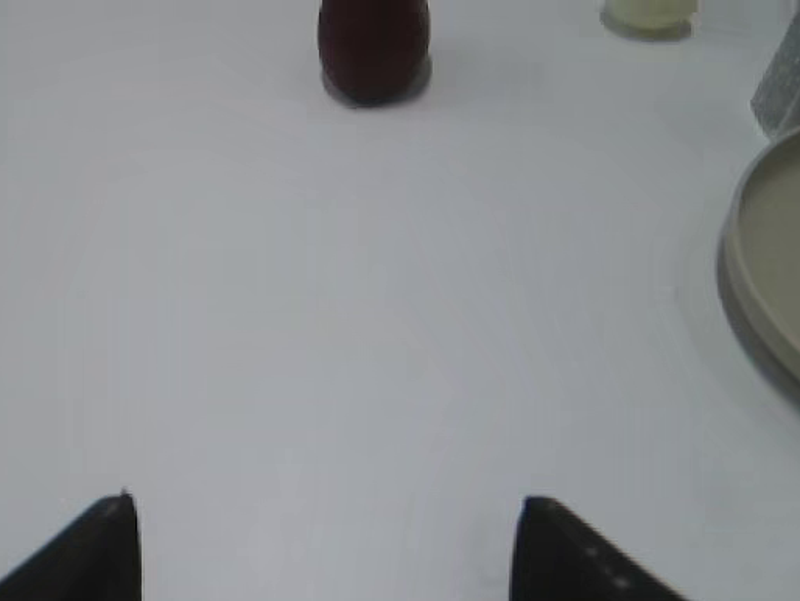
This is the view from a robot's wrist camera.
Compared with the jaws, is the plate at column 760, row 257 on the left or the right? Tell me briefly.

Right, no doubt.

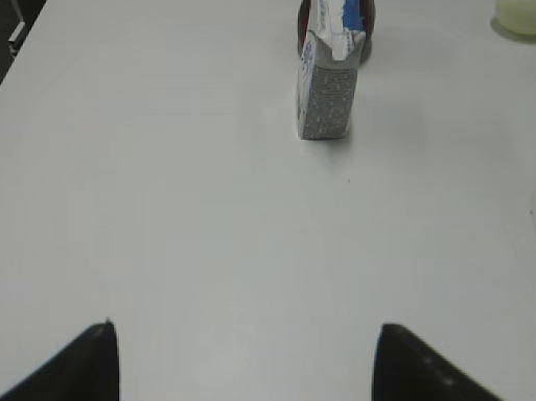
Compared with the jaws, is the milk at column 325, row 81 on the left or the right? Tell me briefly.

Right, no doubt.

